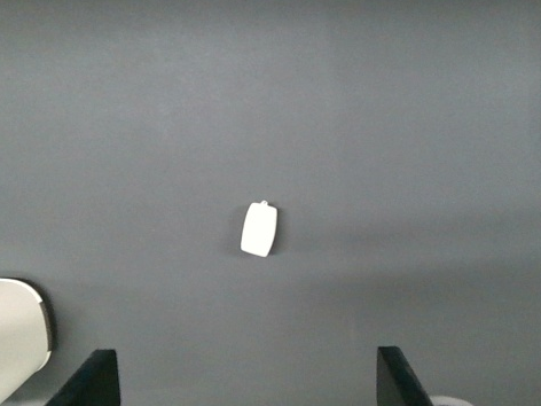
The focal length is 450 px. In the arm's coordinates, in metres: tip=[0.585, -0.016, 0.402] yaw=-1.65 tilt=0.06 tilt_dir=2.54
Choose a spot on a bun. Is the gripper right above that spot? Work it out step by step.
Bun: at (260, 229)
Where the gripper would land: (278, 214)
Offset right in the image ~ -0.022 m
Offset up in the image ~ -0.017 m
Image right, in the arm's axes = (cos(yaw), sin(yaw)) = (cos(-1.65), sin(-1.65)) = (-0.079, -0.997)
Image up, in the arm's axes = (-sin(yaw), cos(yaw)) = (0.997, -0.079)
Move = offset right * image right + offset up * image up = -0.022 * (-0.079, -0.997) + (-0.017) * (0.997, -0.079) = (-0.015, 0.023) m
Target = tip + move = (0.585, -0.016) + (-0.015, 0.023) = (0.570, 0.007) m
Length of the move = sqrt((-0.015)**2 + 0.023**2) = 0.027 m
Lined up (within 0.02 m)? 0.027 >= 0.02, so no
